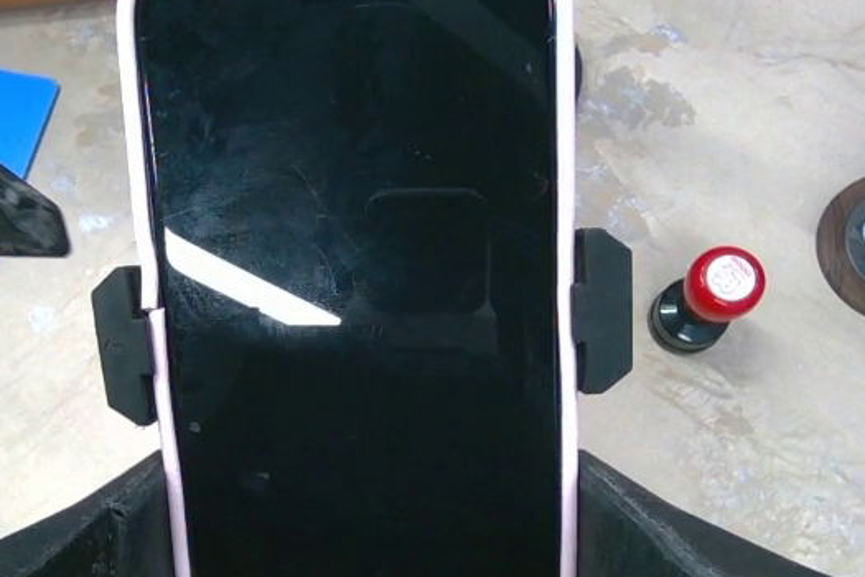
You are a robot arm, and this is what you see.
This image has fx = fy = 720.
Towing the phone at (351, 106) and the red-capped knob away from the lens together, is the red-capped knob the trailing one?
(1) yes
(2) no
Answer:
2
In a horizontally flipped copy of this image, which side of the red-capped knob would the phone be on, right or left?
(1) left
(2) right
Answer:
2
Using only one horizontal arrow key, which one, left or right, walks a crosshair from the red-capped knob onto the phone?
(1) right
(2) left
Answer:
2
